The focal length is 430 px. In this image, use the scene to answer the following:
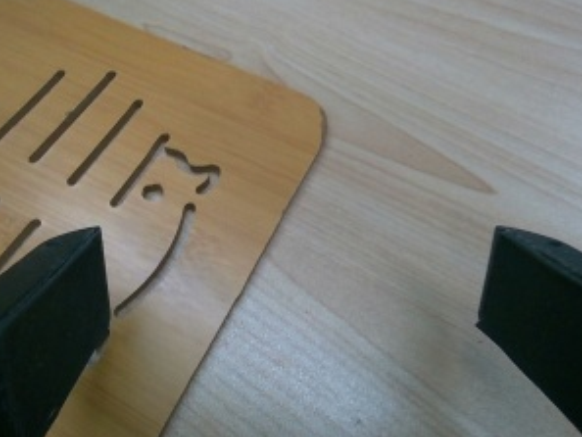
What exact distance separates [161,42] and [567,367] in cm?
14.4

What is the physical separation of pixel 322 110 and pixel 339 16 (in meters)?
0.05

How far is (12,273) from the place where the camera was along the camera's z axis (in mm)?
65

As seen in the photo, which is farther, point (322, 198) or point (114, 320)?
point (322, 198)

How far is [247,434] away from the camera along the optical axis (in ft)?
0.32

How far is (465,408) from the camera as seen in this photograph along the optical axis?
104mm

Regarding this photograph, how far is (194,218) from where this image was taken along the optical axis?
118 millimetres

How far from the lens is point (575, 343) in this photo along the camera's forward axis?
0.07 meters

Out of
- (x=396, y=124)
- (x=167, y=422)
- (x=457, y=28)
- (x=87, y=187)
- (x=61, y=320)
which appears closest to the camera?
(x=61, y=320)

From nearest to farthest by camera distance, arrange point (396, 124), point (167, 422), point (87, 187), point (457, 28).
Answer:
point (167, 422) → point (87, 187) → point (396, 124) → point (457, 28)

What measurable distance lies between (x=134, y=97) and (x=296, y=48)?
0.06 metres

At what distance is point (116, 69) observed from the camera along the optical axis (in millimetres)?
138

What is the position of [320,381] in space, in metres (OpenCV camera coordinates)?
(0.007, 0.039, 0.103)

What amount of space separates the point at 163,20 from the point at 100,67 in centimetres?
3.3

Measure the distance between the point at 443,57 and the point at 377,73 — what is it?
27 mm

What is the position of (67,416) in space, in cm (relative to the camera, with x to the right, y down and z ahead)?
(-5.0, 4.4, 9.1)

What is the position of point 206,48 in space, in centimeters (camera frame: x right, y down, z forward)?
(-3.0, -6.1, 15.0)

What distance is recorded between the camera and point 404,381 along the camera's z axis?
0.347 feet

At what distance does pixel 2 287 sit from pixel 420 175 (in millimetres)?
113

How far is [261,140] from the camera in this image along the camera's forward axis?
131mm

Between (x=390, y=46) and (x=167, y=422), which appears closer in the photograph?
(x=167, y=422)

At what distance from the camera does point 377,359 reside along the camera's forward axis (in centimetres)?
10.7
